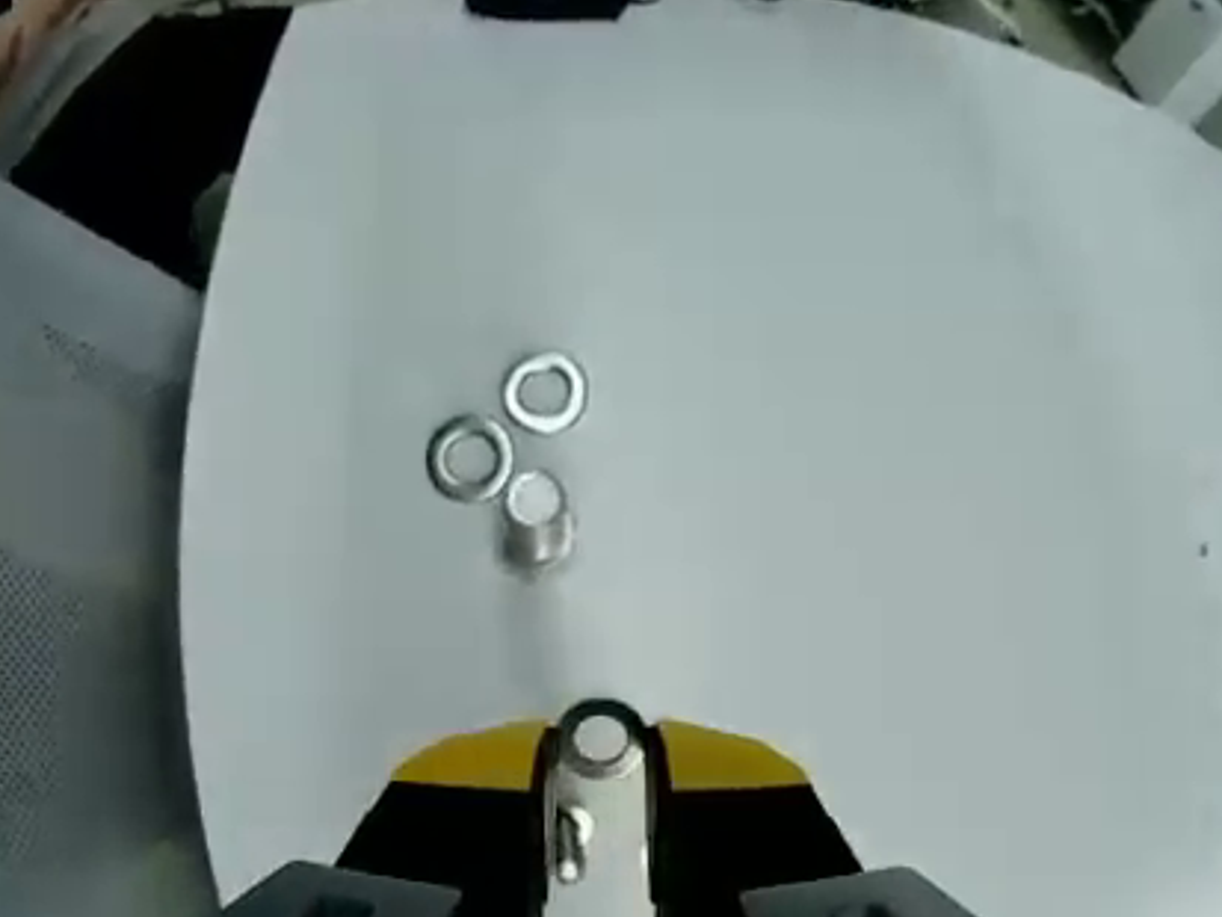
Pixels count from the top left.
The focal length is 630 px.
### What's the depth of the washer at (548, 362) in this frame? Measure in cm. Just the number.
27.3

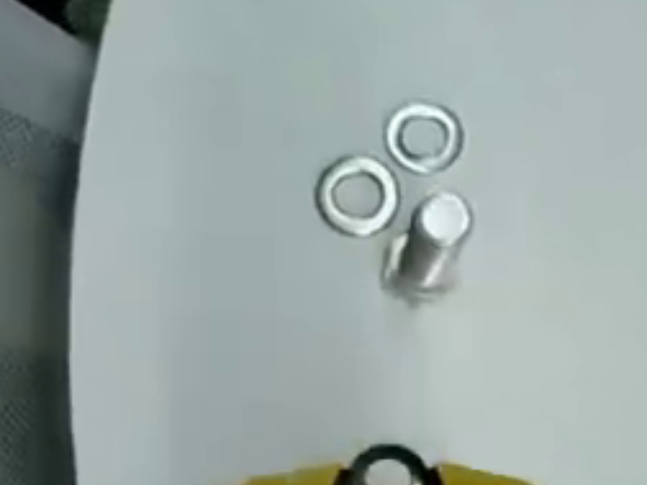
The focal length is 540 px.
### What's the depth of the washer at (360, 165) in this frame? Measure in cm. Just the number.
24.7

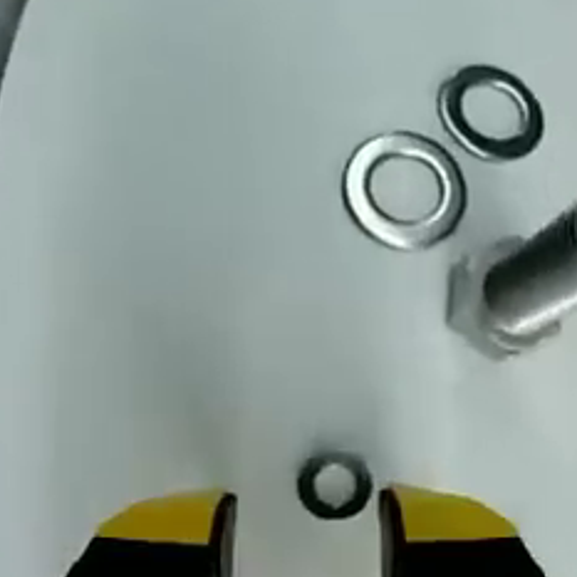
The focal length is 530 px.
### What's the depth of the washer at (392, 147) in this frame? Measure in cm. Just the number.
15.5

